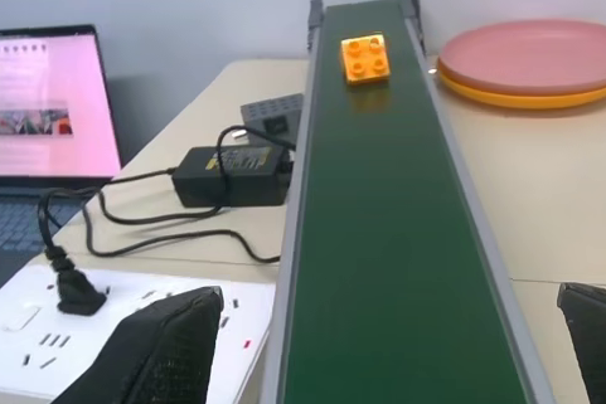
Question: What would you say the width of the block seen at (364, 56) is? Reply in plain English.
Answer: Side to side, the width of the block seen at (364, 56) is about 3.5 centimeters.

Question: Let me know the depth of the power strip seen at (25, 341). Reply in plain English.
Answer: The camera is separated from the power strip seen at (25, 341) by 27.7 centimeters.

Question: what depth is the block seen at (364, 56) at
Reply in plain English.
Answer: The distance from the camera to the block seen at (364, 56) is 38.8 centimeters.

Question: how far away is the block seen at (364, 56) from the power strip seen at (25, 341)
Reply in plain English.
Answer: distance from the power strip seen at (25, 341) to the block seen at (364, 56) is roughly 30.3 centimeters

